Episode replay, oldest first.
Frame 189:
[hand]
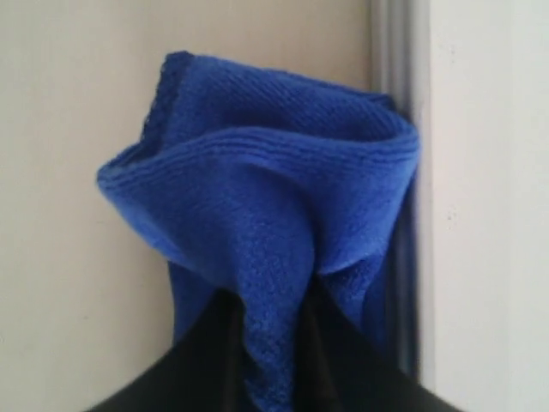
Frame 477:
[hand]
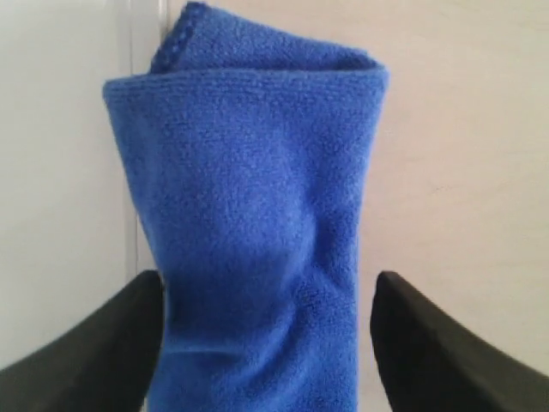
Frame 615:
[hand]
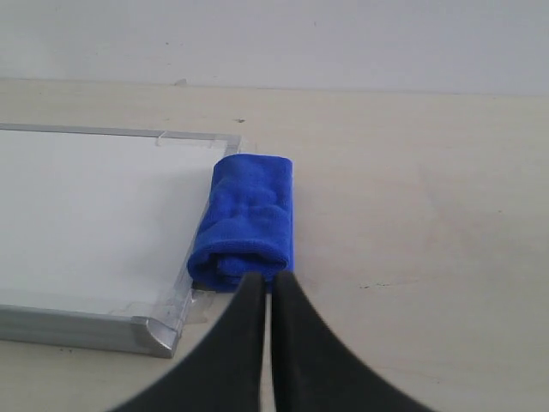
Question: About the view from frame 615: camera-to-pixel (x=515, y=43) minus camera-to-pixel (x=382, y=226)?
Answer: 19.0 centimetres

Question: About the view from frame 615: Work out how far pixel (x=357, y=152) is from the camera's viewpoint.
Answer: 50.5 centimetres

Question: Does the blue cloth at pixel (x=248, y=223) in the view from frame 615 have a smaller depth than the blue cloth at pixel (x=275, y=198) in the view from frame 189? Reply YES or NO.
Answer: NO

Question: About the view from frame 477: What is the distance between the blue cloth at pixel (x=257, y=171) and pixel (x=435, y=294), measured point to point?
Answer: 9.8 centimetres

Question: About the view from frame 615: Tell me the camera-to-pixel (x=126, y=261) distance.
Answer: 36.1 centimetres

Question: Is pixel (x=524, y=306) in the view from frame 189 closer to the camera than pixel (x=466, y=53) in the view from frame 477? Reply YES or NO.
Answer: YES

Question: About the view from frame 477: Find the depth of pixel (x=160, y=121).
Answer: 11.5 centimetres

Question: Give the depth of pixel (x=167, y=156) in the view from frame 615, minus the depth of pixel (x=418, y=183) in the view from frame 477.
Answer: 34.1 centimetres

